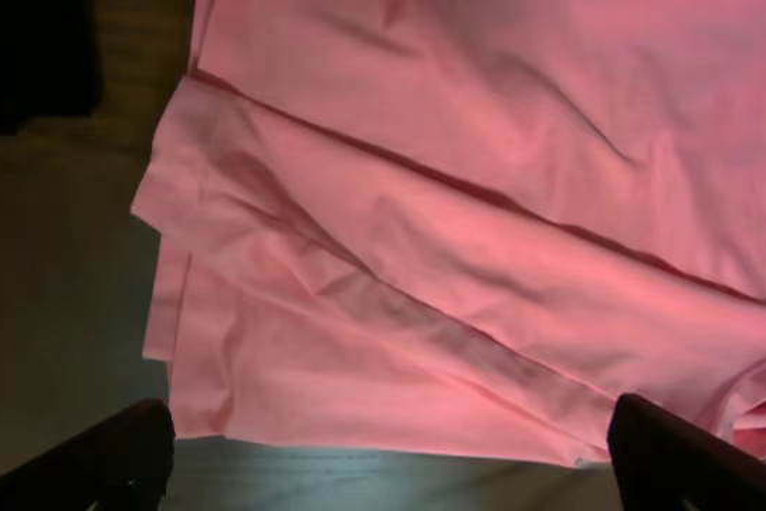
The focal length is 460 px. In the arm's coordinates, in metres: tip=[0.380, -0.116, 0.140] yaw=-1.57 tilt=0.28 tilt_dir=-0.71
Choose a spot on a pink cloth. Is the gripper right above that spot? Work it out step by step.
Pink cloth: pixel (484, 196)
Spot straight below the gripper: (329, 258)
Error right in the picture ≈ 0.081 m
Error up in the picture ≈ 0.028 m
Picture right, in the arm's axes = (cos(yaw), sin(yaw)) = (cos(-1.57), sin(-1.57)) = (0.001, -1.000)
Picture up, in the arm's axes = (-sin(yaw), cos(yaw)) = (1.000, 0.001)
Move = error right × picture right + error up × picture up = 0.081 × (0.001, -1.000) + 0.028 × (1.000, 0.001) = (0.028, -0.081) m
New position = tip + move = (0.380, -0.116) + (0.028, -0.081) = (0.408, -0.197) m
Distance to move = √(0.028² + (-0.081)²) = 0.086 m
Lined up (within 0.02 m)? 0.086 ≥ 0.02, so no
